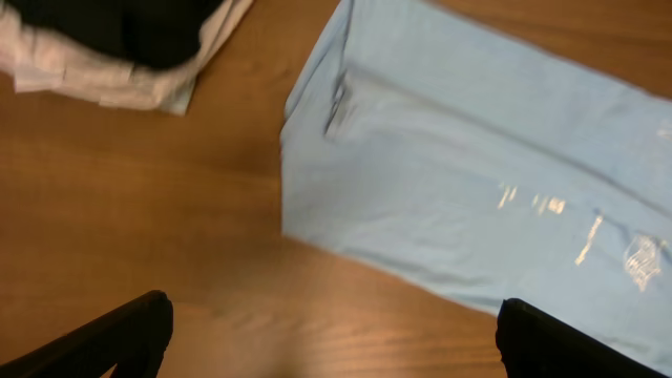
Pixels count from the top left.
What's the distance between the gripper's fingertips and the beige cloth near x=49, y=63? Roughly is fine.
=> about 13 inches
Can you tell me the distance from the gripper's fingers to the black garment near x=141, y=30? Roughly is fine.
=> about 10 inches
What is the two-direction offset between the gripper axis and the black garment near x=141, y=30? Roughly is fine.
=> 5 inches left / 3 inches up
